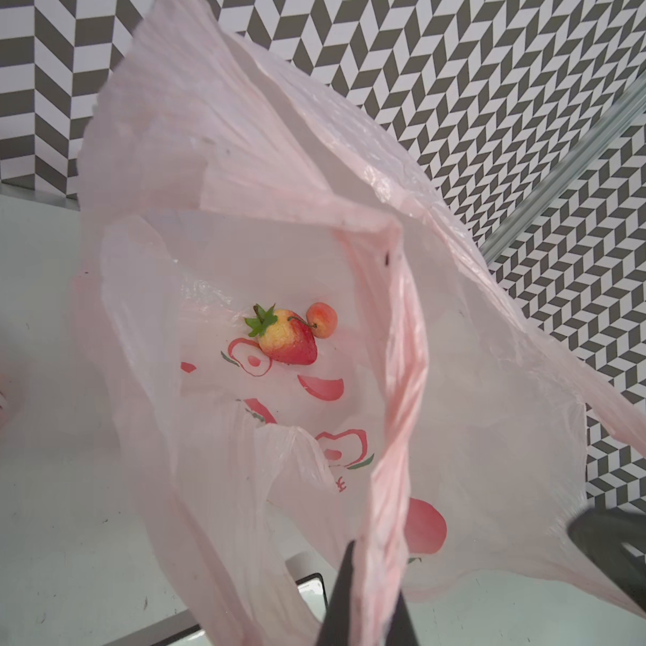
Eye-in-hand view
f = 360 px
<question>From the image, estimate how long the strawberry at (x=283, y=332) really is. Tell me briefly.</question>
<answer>That's around 80 mm.</answer>
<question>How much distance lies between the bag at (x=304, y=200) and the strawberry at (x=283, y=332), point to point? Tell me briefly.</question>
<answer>roughly 306 mm</answer>
